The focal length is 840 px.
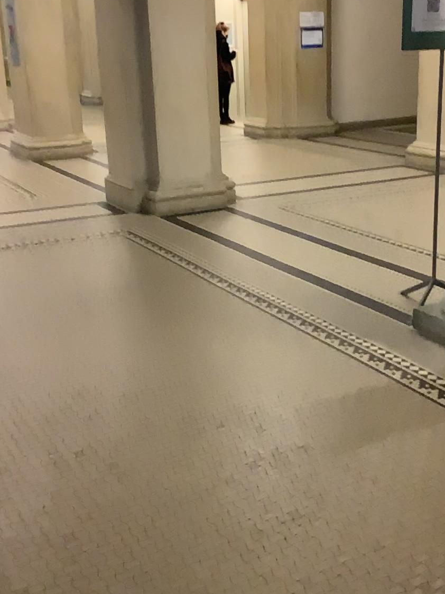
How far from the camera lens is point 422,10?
13.8ft

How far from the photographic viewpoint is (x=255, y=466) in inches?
122

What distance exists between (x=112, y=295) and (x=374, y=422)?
2.04m

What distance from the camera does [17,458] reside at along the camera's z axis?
3224 millimetres

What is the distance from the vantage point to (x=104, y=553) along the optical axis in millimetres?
2615

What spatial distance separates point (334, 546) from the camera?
8.51 feet

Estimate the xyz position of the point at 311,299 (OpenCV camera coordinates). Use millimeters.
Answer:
(498, 16, 4717)

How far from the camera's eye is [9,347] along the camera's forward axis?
169 inches

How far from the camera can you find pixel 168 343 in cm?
423

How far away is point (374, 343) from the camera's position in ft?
13.5

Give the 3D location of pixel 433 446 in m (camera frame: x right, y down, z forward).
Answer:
(0.80, 0.56, 3.15)

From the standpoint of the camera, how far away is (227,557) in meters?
2.57

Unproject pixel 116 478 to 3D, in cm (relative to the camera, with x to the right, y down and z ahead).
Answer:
(-37, 64, 305)
